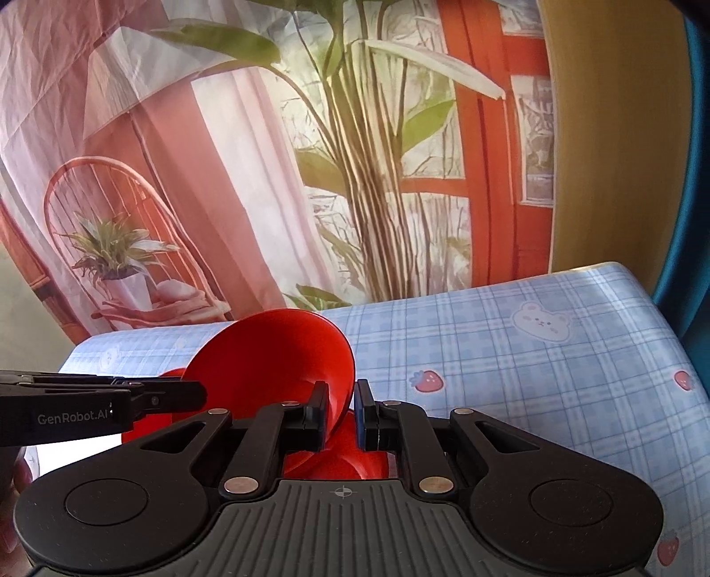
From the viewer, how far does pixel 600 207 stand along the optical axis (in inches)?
12.53

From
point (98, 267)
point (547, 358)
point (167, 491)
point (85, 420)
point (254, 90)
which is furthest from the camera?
point (98, 267)

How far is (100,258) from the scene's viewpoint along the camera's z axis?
20.90 inches

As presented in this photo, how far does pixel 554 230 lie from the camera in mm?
335

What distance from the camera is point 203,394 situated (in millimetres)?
177

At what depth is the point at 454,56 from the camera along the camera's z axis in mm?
243

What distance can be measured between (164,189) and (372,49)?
337 mm

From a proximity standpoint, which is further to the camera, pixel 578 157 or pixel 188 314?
pixel 188 314

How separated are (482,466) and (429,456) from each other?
0.013 metres

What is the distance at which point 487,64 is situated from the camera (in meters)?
0.239

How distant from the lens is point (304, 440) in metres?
0.095

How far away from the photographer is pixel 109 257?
0.524 meters

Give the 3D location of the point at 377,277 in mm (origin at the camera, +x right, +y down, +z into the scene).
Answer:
(53, -47, 466)

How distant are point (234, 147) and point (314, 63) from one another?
0.143 meters

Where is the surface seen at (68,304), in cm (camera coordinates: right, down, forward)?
(-74.7, -1.7, 69.1)

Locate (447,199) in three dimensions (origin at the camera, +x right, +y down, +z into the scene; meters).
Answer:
(0.123, -0.127, 0.352)

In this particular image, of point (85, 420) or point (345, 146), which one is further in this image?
point (345, 146)

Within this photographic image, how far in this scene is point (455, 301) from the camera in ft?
1.203

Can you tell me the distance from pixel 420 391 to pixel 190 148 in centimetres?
39.6

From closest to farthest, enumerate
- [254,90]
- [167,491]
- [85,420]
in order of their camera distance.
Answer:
[167,491] < [85,420] < [254,90]

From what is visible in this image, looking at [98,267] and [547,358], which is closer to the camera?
[547,358]

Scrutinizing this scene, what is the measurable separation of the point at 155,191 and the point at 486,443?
505mm

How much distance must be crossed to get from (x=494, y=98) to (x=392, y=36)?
121mm
